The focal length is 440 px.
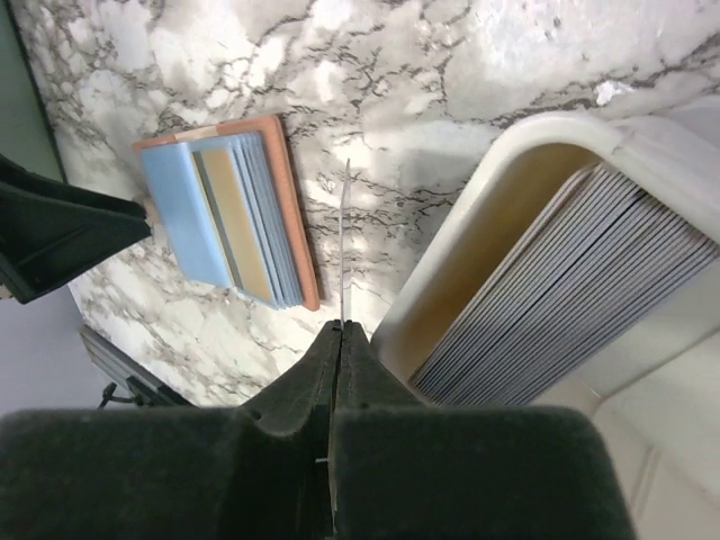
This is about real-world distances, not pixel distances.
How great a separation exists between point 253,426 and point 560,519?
0.03 meters

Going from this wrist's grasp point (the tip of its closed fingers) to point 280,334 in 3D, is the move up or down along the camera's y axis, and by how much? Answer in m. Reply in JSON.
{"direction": "down", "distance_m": 0.022}

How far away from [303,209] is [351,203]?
0.04 m

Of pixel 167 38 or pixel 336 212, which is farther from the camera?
pixel 167 38

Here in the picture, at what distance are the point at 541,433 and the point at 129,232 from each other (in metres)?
0.32

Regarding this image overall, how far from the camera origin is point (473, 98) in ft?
0.48

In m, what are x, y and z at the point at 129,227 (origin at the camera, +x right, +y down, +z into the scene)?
(-0.160, -0.031, 0.300)

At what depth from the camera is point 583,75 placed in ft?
0.41

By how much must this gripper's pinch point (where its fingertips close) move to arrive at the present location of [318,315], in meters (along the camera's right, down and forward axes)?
(-0.020, 0.005, 0.109)

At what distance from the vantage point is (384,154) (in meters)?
0.18

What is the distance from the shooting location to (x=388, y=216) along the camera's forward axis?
0.631 ft

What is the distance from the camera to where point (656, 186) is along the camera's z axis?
0.223 ft

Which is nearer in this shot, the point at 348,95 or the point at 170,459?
the point at 170,459

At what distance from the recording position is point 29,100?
16.09 inches

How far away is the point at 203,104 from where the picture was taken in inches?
9.75

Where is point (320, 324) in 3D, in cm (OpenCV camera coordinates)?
(-2.6, 3.0, 26.1)

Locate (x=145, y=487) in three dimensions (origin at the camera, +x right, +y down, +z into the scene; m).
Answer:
(-0.015, 0.015, 0.030)

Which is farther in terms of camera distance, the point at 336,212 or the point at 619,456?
the point at 336,212

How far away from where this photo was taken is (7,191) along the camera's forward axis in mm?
254

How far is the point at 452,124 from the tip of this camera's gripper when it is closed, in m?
0.08

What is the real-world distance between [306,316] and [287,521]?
0.695ft

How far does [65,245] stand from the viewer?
280mm

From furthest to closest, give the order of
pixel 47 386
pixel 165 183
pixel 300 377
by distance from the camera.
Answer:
pixel 47 386 > pixel 165 183 > pixel 300 377

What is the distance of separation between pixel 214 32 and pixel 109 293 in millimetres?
423

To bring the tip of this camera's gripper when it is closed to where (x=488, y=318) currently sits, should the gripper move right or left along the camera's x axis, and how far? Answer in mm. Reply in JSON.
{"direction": "right", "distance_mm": 35}

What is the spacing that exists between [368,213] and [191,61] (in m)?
0.14

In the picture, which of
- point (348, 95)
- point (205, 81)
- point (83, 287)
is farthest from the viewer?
point (83, 287)
